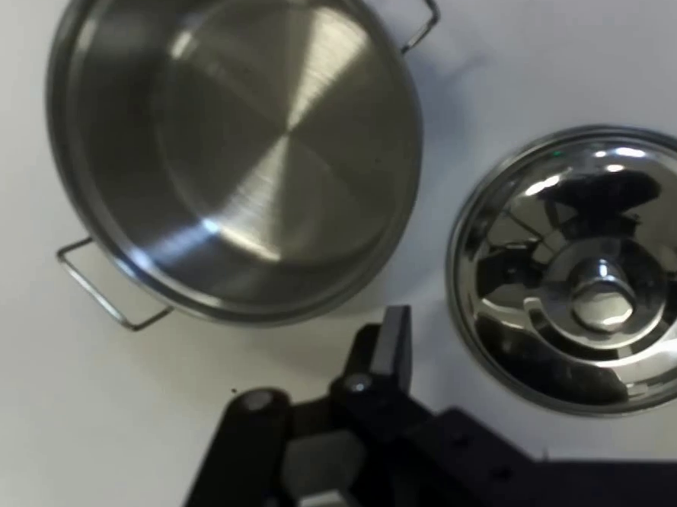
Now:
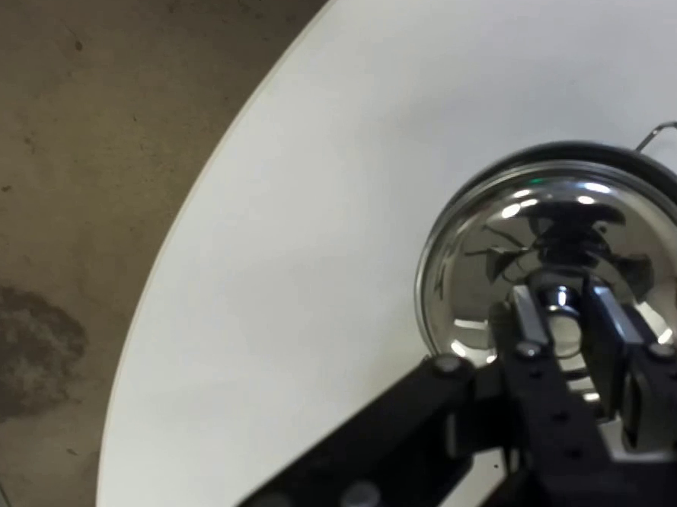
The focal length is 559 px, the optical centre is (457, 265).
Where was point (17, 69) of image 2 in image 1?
out of view
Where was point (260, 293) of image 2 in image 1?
out of view
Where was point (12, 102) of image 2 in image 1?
out of view
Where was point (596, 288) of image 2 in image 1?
moved
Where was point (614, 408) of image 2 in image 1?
on the gripper
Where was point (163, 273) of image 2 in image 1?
out of view
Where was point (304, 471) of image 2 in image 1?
on the gripper
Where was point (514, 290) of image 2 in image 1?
moved
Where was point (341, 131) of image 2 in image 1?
out of view
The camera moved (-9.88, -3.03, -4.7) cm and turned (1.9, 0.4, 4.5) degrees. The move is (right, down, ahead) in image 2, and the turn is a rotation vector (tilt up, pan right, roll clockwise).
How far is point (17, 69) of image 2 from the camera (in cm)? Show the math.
Same point in image 1: out of view, so can't triangulate
Estimated depth ≈ 101.6 cm
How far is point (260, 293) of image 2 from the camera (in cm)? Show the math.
Same point in image 1: out of view, so can't triangulate
Estimated depth ≈ 24.7 cm
